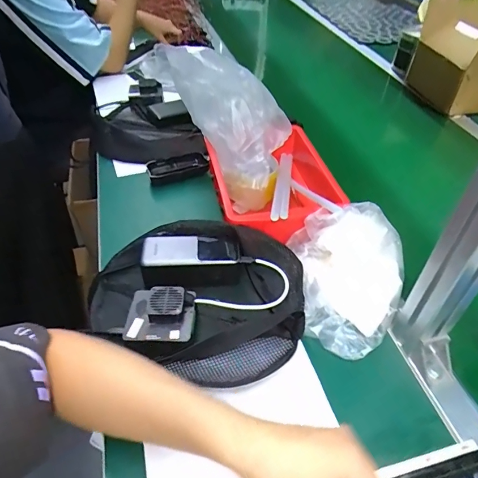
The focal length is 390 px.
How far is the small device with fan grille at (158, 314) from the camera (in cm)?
46.1
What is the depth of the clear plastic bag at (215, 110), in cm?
59.6
